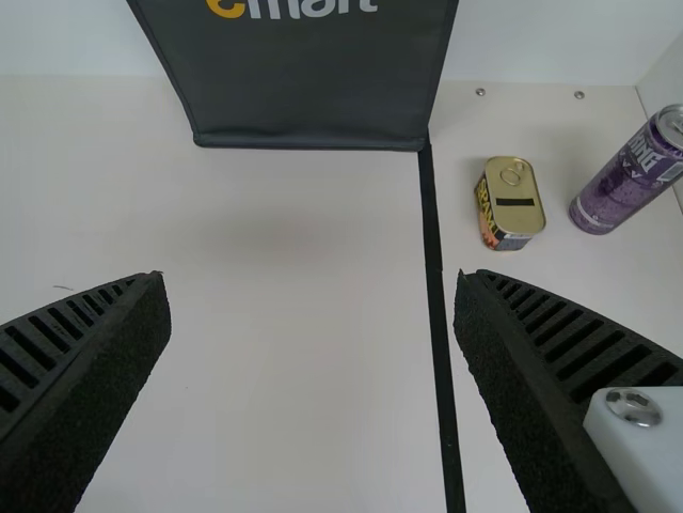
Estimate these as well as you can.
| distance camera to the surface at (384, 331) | 43.9 cm |
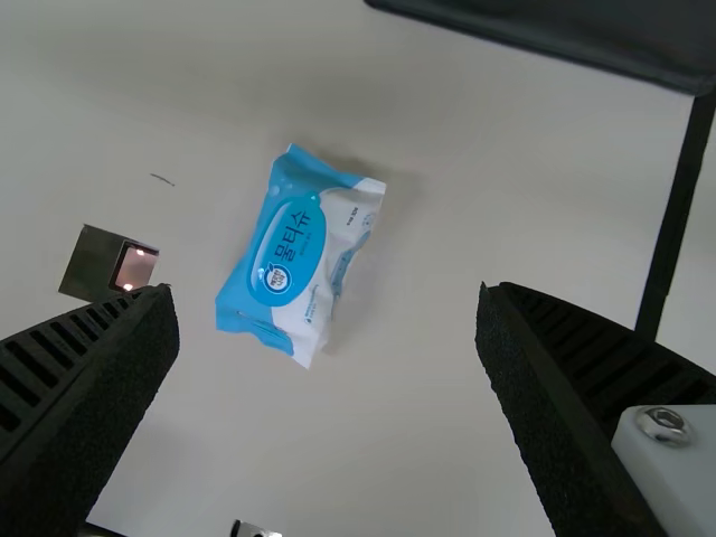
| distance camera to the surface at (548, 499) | 7.5 cm |
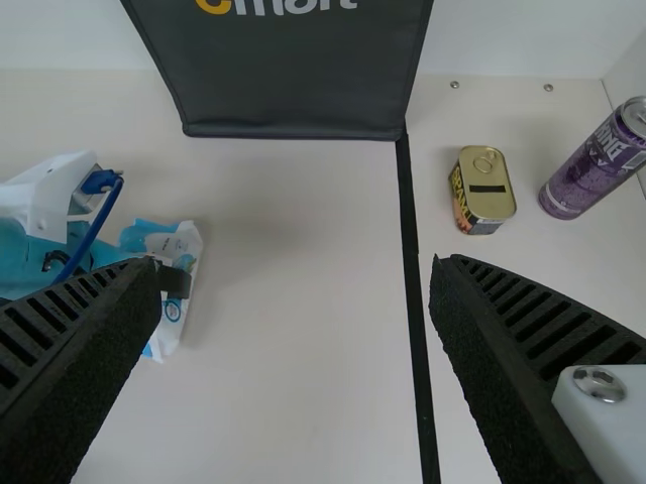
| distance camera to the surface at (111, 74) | 58.5 cm |
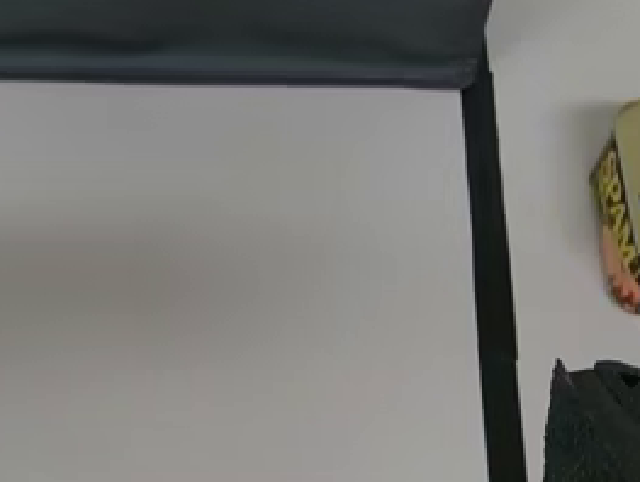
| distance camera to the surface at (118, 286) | 48.1 cm |
